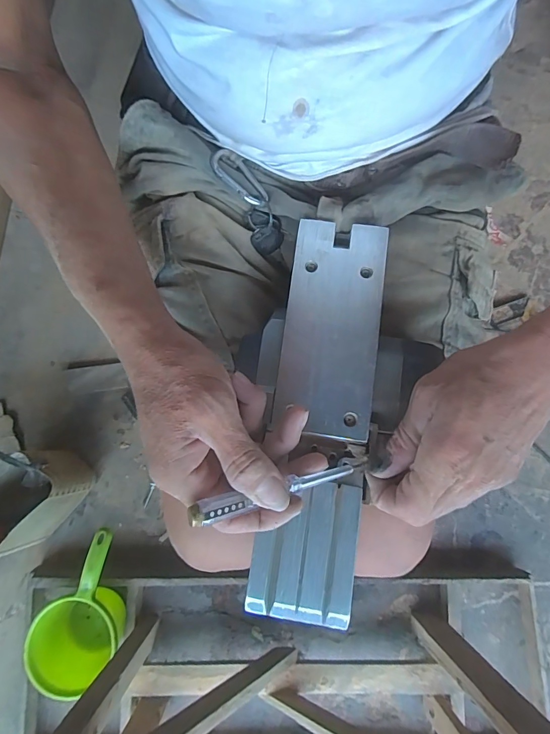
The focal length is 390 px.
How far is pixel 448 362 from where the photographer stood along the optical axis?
0.279 m

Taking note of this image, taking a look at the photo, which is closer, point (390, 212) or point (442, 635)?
point (390, 212)

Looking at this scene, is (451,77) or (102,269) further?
(451,77)

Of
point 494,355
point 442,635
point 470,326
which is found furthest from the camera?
point 442,635

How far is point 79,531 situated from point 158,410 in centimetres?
70.6

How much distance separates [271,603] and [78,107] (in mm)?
425

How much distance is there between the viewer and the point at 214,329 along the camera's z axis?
14.02 inches

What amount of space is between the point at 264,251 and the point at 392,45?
176 mm

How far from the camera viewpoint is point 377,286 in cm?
31.9

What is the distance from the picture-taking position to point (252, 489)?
23.5 centimetres

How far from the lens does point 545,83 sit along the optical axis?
102.4 centimetres

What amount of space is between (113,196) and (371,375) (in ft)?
0.840

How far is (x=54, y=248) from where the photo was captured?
27.4 cm

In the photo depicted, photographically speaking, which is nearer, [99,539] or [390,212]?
[390,212]

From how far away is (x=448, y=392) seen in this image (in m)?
0.257

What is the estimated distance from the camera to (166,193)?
0.358 metres

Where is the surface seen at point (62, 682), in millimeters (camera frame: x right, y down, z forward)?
(-362, 537, 669)

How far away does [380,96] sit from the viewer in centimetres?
28.5

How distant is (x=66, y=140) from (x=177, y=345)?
0.204 metres

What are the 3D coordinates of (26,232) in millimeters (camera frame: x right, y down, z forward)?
(-575, -312, 910)

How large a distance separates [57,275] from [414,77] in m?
0.854

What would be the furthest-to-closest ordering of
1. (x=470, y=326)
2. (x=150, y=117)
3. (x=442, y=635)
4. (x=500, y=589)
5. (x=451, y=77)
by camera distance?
(x=500, y=589) > (x=442, y=635) > (x=470, y=326) > (x=150, y=117) > (x=451, y=77)

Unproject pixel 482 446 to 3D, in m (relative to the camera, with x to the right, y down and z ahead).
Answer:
(0.129, 0.049, 0.244)
